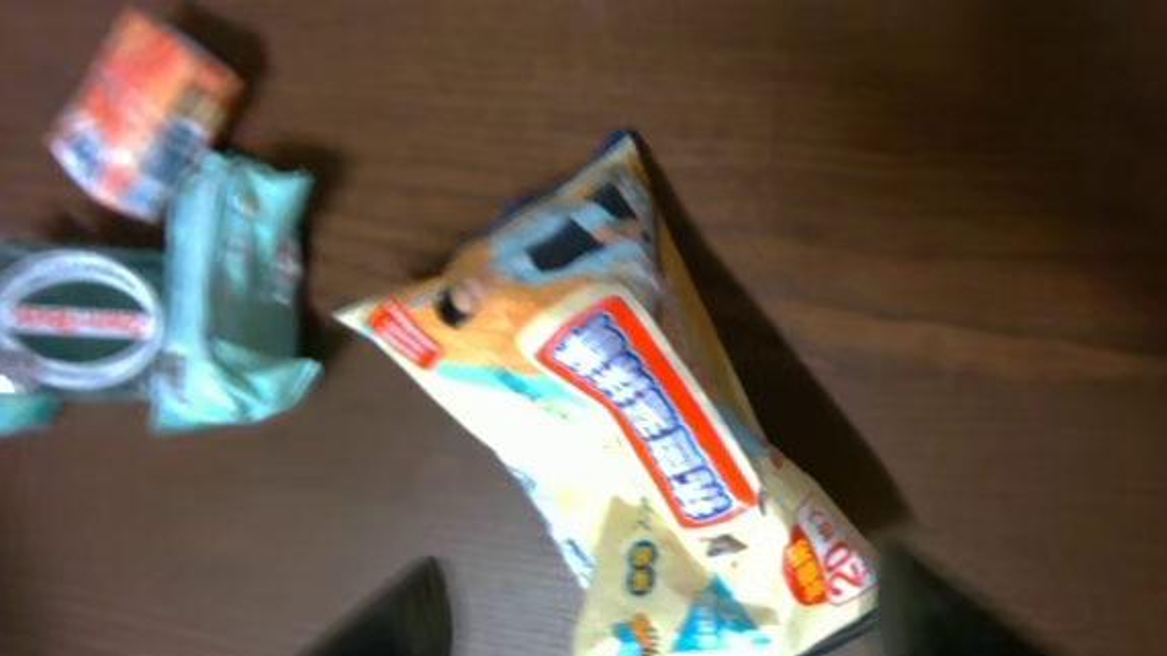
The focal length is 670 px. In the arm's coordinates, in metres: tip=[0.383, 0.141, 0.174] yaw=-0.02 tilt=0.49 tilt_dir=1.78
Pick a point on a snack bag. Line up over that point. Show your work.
Snack bag: at (146, 113)
Where the gripper would land: (701, 471)
Offset right in the picture ≈ -0.224 m
Offset up in the picture ≈ 0.145 m
Picture right, in the arm's axes = (cos(yaw), sin(yaw)) = (cos(-0.02), sin(-0.02)) = (1.000, -0.020)
Picture up, in the arm's axes = (-sin(yaw), cos(yaw)) = (0.020, 1.000)
Move = offset right × picture right + offset up × picture up = -0.224 × (1.000, -0.020) + 0.145 × (0.020, 1.000) = (-0.221, 0.149) m
New position = tip + move = (0.383, 0.141) + (-0.221, 0.149) = (0.162, 0.290) m
Distance to move = √((-0.221)² + 0.149²) = 0.267 m
Lined up before the move (within 0.02 m)? 0.267 ≥ 0.02, so no
